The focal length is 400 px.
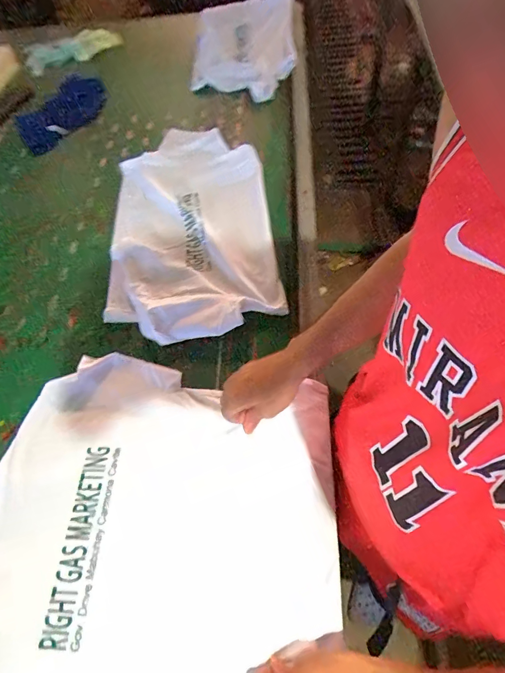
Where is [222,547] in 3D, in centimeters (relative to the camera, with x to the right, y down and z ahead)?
(-4.1, 29.2, 54.8)

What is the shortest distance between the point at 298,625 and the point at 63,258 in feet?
2.57

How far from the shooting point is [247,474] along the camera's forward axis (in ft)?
1.90

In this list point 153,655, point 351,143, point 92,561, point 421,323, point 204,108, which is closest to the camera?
point 421,323

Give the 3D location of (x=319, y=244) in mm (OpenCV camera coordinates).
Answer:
(151, -206, 888)

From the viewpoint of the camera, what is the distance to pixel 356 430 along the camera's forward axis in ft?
1.57

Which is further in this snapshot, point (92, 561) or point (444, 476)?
point (92, 561)

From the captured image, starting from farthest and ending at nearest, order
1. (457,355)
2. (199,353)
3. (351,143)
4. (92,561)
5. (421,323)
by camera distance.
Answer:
(351,143) > (199,353) > (92,561) > (421,323) > (457,355)

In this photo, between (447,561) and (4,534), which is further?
(4,534)

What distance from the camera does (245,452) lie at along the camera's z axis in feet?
1.91

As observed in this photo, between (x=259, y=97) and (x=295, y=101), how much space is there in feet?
0.33

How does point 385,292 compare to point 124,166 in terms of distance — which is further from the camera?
point 124,166

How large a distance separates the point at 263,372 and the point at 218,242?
0.41 m

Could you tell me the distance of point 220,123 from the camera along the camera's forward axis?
3.408 ft

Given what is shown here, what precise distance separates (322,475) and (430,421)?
30.7 centimetres

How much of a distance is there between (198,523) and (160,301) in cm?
38.8

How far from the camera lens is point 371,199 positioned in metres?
0.89

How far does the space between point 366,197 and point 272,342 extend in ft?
1.37

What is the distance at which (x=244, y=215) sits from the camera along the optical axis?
34.90 inches

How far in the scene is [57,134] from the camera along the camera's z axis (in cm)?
101.2

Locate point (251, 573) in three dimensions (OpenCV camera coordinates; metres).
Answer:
(-0.001, 0.321, 0.537)

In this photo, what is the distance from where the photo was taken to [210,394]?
2.175 ft

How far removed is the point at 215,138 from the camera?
1002 millimetres
